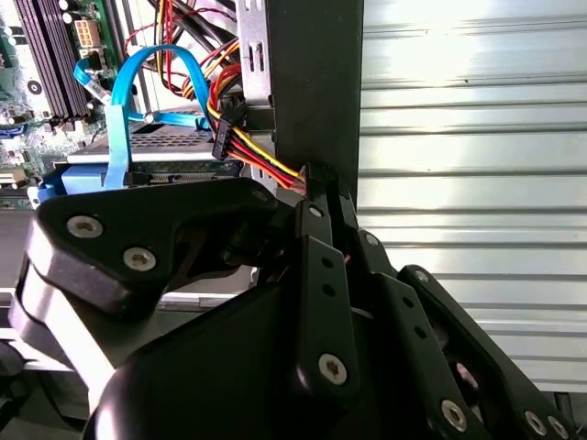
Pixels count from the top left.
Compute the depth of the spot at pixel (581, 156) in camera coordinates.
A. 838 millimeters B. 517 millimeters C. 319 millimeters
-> C. 319 millimeters
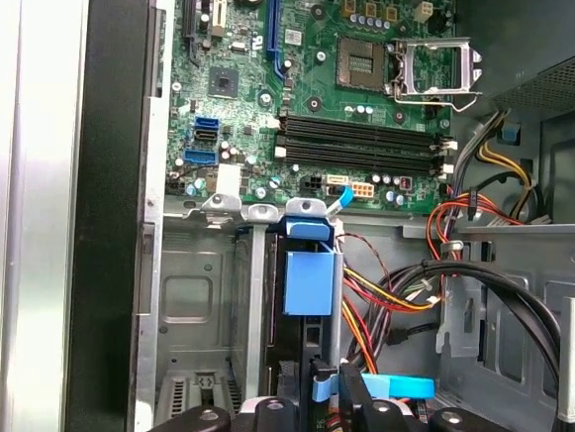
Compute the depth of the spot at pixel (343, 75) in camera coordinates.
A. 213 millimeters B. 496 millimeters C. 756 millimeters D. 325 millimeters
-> D. 325 millimeters
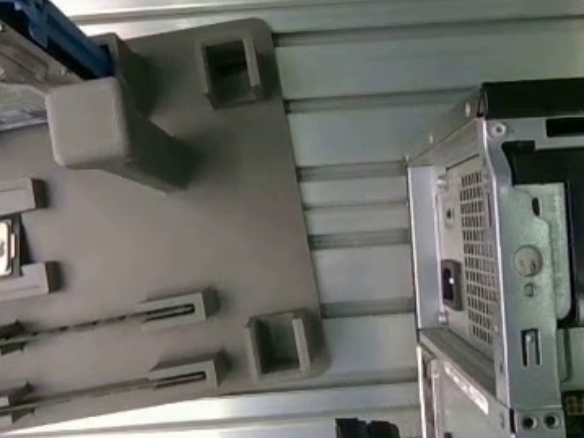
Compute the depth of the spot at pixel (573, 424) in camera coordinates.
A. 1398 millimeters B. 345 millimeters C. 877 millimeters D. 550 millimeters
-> B. 345 millimeters
